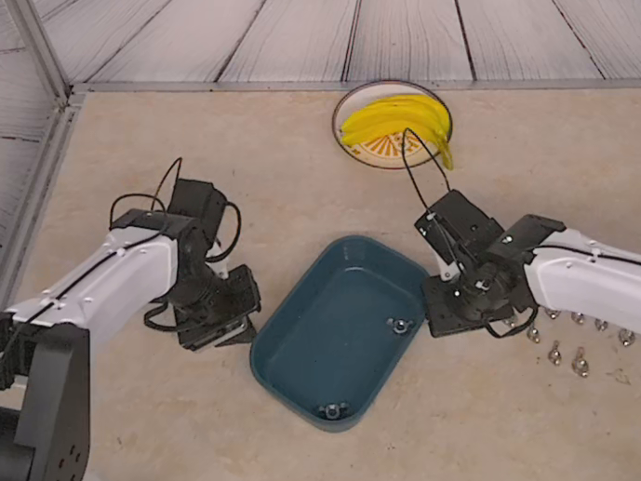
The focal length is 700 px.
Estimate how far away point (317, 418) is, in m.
0.85
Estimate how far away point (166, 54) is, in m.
1.22
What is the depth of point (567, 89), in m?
1.23
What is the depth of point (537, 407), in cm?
88.0
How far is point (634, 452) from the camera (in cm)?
84.3
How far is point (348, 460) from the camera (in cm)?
83.6
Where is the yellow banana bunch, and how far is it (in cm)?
(423, 115), 111.9 cm
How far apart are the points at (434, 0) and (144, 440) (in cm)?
76.1
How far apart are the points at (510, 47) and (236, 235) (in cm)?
63.8
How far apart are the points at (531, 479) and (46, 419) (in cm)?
59.2
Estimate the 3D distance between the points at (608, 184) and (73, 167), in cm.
86.0
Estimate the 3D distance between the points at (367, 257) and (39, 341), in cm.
53.4
